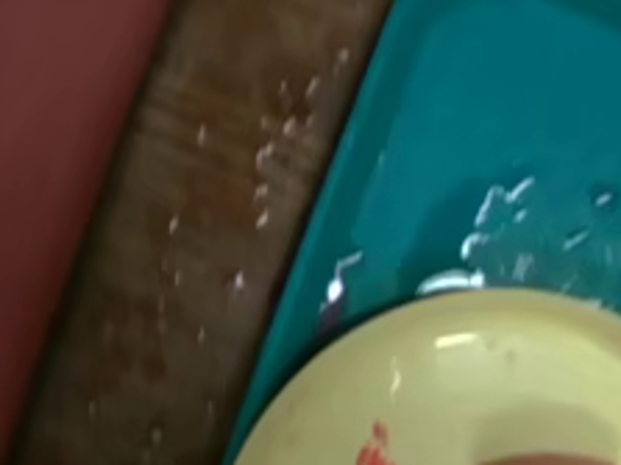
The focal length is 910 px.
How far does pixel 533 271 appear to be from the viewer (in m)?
0.315

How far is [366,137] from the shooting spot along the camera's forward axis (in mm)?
310

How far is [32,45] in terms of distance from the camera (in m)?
0.315

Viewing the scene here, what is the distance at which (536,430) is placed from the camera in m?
0.311

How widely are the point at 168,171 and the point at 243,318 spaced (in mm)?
54

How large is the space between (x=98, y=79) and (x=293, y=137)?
0.062 m

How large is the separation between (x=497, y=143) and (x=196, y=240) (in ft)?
0.351

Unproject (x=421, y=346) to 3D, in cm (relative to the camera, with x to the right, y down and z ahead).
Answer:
(3.9, 3.9, 31.1)

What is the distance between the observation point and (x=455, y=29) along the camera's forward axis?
317 millimetres

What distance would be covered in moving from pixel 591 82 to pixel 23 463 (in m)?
0.229

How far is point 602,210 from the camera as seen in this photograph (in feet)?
1.036

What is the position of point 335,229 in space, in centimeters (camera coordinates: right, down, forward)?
(1.0, -0.1, 31.1)

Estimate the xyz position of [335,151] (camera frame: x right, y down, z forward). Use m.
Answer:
(0.010, -0.027, 0.319)

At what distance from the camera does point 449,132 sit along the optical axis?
0.316m

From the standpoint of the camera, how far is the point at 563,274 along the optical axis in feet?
1.033

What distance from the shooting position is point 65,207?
0.313m

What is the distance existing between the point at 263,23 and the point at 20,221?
10.0 centimetres

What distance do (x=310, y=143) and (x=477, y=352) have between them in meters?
0.092
